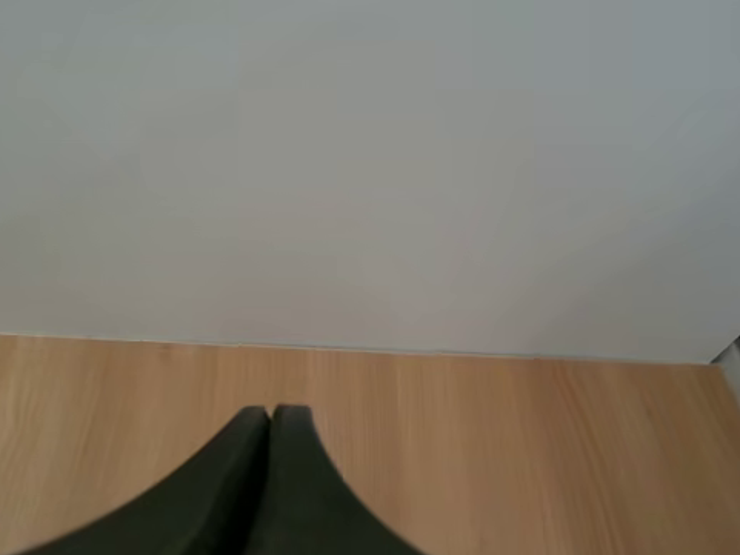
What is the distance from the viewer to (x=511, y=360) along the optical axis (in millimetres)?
586

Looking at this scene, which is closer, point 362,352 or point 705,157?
point 705,157

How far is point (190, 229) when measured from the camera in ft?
1.38

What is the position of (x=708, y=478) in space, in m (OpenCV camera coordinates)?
(0.295, 0.176, 0.535)

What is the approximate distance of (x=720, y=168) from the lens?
1.314 ft

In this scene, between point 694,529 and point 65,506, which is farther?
point 694,529

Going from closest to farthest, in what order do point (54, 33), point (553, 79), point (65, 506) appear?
point (54, 33) → point (553, 79) → point (65, 506)

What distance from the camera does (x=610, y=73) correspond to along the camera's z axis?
33.6 centimetres

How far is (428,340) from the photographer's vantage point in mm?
559

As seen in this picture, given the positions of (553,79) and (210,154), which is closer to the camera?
(553,79)

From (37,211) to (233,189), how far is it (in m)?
0.14

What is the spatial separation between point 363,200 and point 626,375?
1.139 feet

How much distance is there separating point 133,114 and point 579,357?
464 millimetres

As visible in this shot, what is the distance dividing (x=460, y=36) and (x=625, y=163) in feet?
0.50

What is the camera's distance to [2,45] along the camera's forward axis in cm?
29.8

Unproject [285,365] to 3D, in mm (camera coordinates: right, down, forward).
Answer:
(-79, 81, 551)

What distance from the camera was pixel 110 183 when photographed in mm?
379

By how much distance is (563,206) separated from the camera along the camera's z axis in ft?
1.38

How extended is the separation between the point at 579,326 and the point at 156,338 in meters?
0.39

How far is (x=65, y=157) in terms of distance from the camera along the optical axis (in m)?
0.36

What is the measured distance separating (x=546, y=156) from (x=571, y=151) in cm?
1.5

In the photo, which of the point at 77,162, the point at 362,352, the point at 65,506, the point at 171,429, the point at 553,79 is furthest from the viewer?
the point at 362,352

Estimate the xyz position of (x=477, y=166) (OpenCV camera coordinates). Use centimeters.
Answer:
(6.9, -7.1, 38.6)
